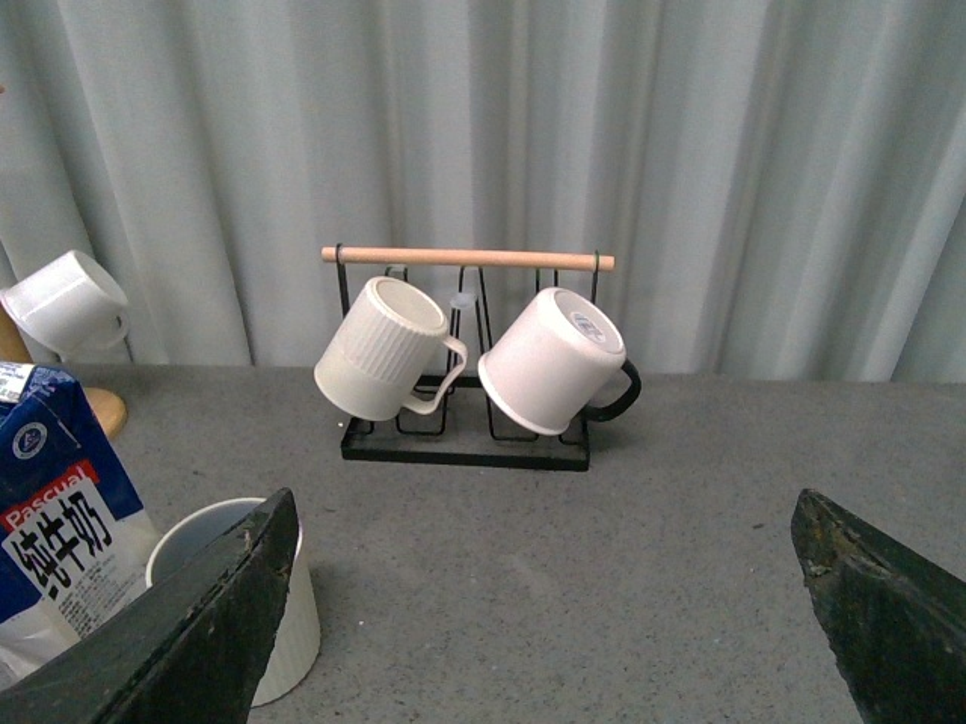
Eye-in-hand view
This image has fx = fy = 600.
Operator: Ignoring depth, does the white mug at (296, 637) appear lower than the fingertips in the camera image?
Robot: Yes.
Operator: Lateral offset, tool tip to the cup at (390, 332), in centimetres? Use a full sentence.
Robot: With respect to the gripper tips, the lateral displacement of the cup at (390, 332) is 8.1 cm to the left.
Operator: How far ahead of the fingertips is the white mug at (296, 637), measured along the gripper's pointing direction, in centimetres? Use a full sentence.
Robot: Along the tool axis, the white mug at (296, 637) sits beyond the tool tip by 14.5 cm.
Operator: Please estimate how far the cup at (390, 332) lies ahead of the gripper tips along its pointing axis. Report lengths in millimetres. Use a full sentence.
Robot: Projected onto the approach axis, the distance from the fingertips to the cup at (390, 332) comes to 336 mm.
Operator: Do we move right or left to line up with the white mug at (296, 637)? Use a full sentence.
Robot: To bring the tool in line with the white mug at (296, 637), nudge it left.
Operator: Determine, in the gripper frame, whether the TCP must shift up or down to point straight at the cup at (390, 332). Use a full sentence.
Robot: In the gripper's frame, the vertical direction toward the cup at (390, 332) is down.
